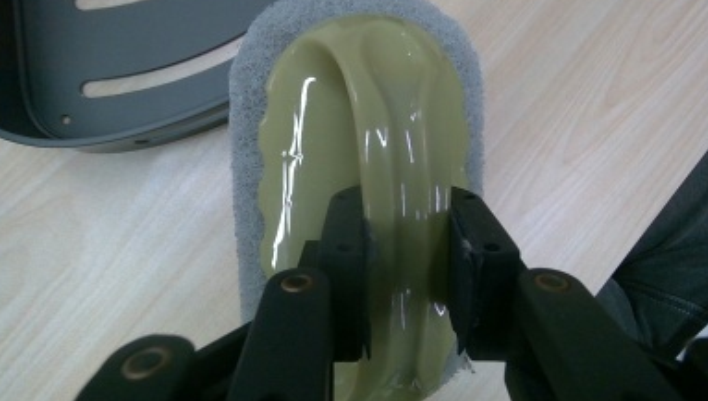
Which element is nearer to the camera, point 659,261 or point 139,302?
point 139,302

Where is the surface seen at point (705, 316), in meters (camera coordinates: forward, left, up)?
(0.324, -0.292, -0.097)

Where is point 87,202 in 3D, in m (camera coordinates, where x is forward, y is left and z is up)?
(0.193, 0.126, -0.001)

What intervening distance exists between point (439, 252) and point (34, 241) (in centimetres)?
19.5

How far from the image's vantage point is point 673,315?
336 mm

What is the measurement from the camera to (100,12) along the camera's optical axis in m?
0.19

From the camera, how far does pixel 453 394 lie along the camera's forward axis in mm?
227

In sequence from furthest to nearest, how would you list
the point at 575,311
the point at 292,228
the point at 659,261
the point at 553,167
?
the point at 659,261
the point at 553,167
the point at 292,228
the point at 575,311

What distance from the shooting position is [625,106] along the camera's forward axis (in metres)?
0.24

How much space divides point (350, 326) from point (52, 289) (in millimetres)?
185

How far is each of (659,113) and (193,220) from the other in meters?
0.28

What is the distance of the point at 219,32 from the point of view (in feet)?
0.64

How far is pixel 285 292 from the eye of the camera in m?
0.07

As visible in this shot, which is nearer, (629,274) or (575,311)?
(575,311)

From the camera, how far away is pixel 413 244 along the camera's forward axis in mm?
91

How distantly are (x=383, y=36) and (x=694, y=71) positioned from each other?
0.26 metres

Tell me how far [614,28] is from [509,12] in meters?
0.07

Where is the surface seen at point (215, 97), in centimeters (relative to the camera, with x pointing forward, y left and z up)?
(19.6, 6.7, 5.0)

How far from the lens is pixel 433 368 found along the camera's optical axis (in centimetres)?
9.6

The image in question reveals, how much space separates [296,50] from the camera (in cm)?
9.3

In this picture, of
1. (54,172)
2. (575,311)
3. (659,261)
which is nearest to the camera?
(575,311)

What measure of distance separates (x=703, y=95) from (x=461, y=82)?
235 millimetres

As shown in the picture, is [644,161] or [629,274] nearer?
[644,161]
